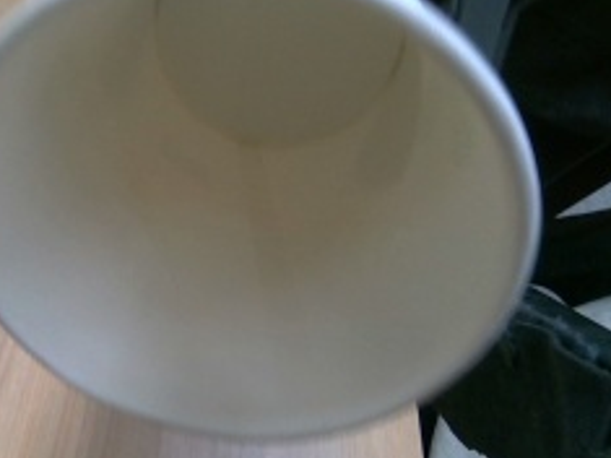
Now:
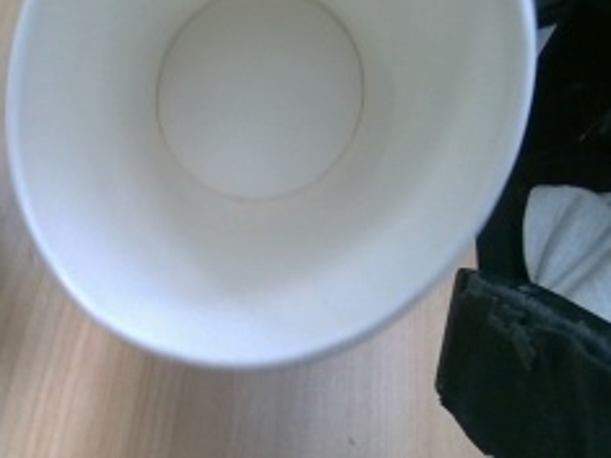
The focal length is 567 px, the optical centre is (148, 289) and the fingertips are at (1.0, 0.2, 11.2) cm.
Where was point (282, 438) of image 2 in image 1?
out of view
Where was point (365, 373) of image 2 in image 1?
[303, 454]
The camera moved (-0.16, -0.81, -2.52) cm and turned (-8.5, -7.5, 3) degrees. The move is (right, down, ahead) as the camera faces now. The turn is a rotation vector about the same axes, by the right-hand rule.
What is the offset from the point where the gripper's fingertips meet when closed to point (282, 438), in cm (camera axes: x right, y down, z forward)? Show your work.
In image 1: out of view, so can't triangulate
Estimated depth ≈ 22.4 cm
Right of the camera = (x - centre x) × depth / focal length = (282 - 148) × 22.4 / 567 = 5.3 cm
Down from the camera = (y - centre y) × depth / focal length = (438 - 289) × 22.4 / 567 = 5.9 cm
Offset = (right, down, depth) - fingertips = (5.3, 5.9, 22.4) - (1.0, 0.2, 11.2) = (4.3, 5.7, 11.2) cm
Between the fingers? no
